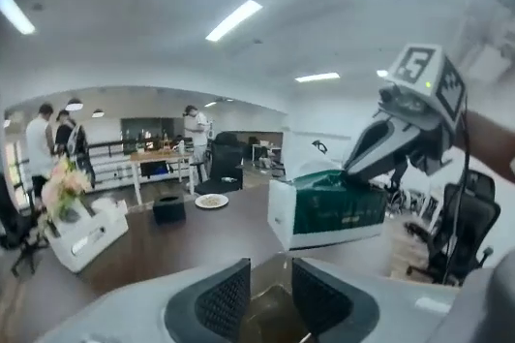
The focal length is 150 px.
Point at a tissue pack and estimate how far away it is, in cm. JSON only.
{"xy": [318, 208], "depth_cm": 15.1}
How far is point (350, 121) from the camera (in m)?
3.967
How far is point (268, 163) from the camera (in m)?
4.777
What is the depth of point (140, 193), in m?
2.186
